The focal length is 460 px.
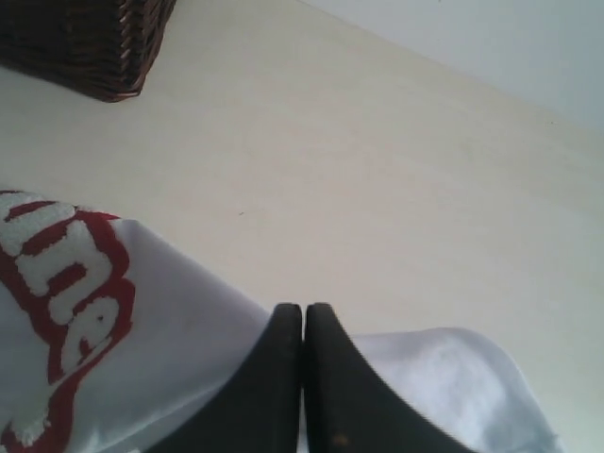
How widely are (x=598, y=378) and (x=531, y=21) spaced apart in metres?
0.41

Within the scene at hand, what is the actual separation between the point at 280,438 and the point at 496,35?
605 millimetres

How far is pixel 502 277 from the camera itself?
1.705ft

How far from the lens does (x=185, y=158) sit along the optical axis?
1.460 feet

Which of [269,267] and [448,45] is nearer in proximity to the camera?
[269,267]

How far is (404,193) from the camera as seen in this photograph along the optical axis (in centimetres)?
51.8

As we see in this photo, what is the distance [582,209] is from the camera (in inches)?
23.83

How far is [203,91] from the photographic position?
481 millimetres

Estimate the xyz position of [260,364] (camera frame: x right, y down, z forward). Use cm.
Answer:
(-0.7, 2.9, 8.6)

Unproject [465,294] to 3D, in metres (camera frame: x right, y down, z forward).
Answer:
(0.175, 0.092, 0.494)

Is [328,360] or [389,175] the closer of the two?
[328,360]

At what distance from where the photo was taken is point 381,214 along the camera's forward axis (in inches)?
19.54

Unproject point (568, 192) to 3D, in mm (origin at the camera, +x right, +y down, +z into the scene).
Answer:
(347, -21, 608)

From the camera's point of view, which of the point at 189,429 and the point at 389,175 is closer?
the point at 189,429

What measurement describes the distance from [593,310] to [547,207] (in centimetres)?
13.1

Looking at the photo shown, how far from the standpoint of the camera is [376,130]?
538 mm

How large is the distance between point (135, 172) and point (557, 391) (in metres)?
0.48

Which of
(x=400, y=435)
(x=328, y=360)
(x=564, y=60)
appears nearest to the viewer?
(x=400, y=435)

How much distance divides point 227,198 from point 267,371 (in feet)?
1.21

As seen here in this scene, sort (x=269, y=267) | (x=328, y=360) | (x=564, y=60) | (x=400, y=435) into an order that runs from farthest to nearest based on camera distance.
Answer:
(x=564, y=60) > (x=269, y=267) > (x=328, y=360) > (x=400, y=435)

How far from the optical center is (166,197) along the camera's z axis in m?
0.42

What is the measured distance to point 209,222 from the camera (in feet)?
1.41

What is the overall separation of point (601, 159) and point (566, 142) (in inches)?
2.38
